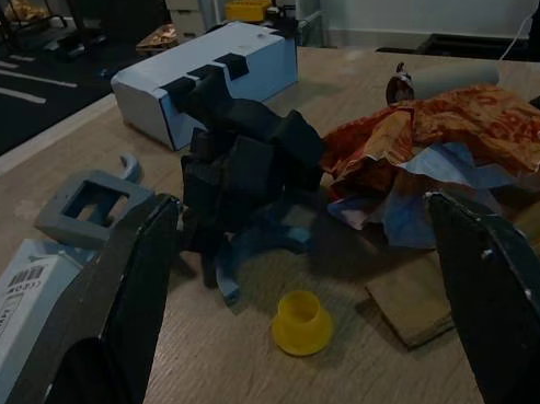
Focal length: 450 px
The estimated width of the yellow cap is 1.3 inches.
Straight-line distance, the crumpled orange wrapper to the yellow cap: 5.0 inches.
